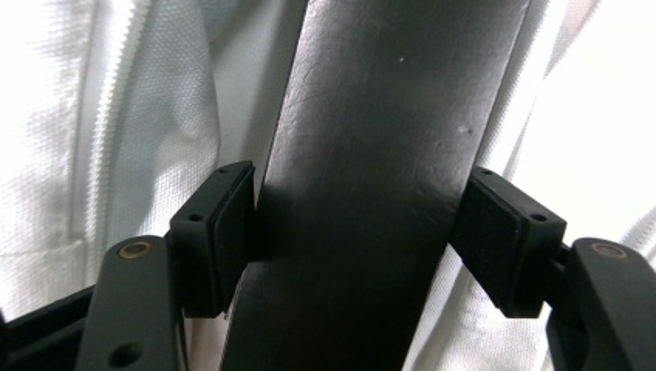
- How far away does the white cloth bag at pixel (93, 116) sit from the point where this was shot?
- 70 mm
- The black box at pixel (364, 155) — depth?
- 74 mm
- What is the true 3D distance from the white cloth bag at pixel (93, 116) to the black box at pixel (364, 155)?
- 58 mm
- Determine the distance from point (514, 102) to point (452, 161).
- 58 mm
